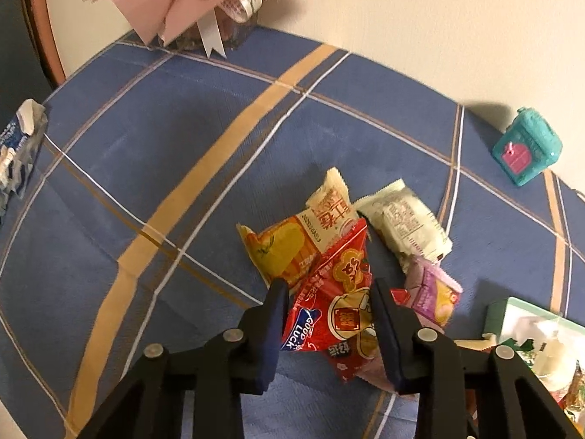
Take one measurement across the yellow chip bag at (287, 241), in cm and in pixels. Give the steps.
Real size ≈ 8.2 cm
Edge pixels: (253, 262), (350, 204)
Apparent size = √((350 − 253)² + (262 − 204)²) = 113 px
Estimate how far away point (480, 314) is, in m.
0.214
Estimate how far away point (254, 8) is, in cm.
22.5
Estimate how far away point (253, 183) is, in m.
0.231
